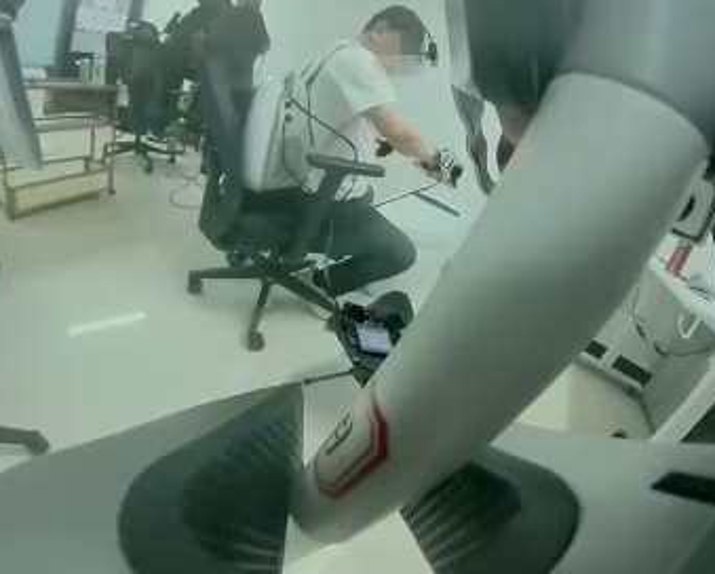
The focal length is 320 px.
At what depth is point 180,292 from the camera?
4.060 feet

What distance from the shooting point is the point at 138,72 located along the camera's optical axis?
163.5 centimetres

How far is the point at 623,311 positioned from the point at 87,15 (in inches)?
227.94

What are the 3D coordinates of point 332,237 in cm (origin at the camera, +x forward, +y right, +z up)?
(111.7, -9.0, 17.5)

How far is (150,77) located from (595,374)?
3.543 m

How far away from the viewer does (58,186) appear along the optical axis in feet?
4.186

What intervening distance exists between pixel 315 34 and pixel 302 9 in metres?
0.366

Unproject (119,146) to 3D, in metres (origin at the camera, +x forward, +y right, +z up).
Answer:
(2.042, -1.967, 1.079)

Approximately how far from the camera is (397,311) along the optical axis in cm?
101.0

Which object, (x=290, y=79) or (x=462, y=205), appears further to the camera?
(x=462, y=205)

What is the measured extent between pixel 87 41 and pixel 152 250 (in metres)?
3.621

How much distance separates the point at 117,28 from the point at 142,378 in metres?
4.412

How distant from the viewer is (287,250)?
1060 mm

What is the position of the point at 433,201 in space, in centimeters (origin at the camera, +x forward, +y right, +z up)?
(176.4, 44.3, 48.5)

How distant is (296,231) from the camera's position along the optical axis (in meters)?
1.045

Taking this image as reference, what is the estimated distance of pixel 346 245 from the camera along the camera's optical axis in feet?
3.808

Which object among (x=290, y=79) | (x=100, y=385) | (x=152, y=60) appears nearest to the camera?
(x=100, y=385)

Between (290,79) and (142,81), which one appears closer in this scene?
(290,79)

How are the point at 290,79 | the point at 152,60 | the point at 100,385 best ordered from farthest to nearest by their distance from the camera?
1. the point at 152,60
2. the point at 290,79
3. the point at 100,385

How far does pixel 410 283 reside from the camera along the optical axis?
5.450 ft

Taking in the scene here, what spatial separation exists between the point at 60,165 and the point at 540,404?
2920mm

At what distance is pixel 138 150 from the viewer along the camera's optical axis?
214.6cm

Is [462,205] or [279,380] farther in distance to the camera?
[462,205]
